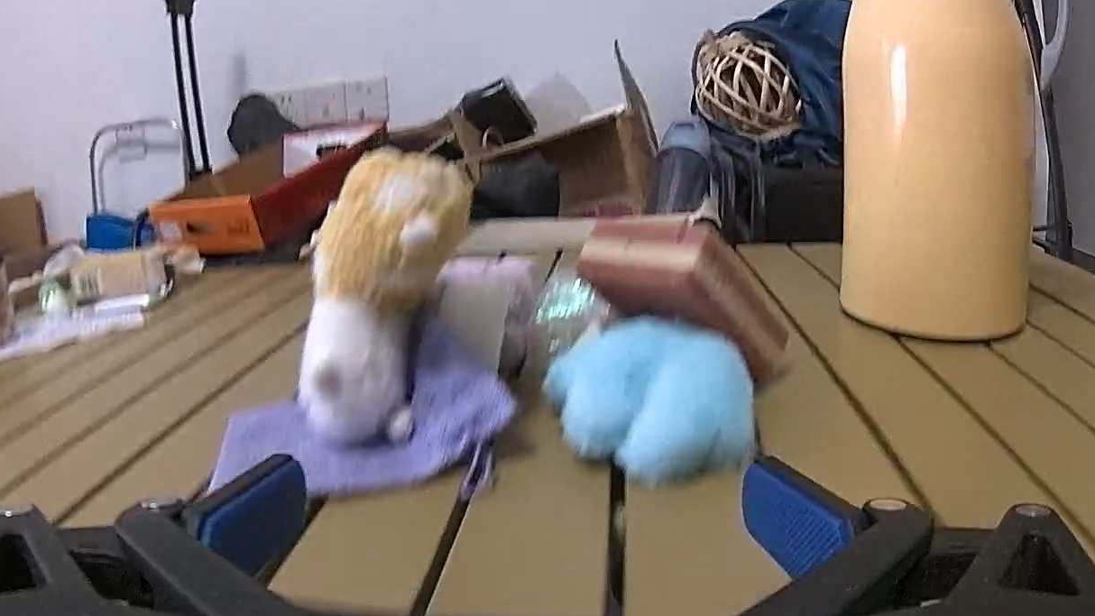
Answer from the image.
1. The tall yellow thermos jug is the goal: which vertical direction on screen gets the blue plush there?
(A) up
(B) down
(A)
2. Taking the cardboard box at pixel (266, 200) as the fixed target, in which direction, right or left, must the blue plush travel within the frame?
(A) right
(B) left
(B)
3. is the cardboard box at pixel (266, 200) down or up from the blue plush in the photo? select one
(A) down
(B) up
(B)
4. Direction check: does moving the blue plush to the tall yellow thermos jug mean going left or right in the image?
(A) right
(B) left
(A)
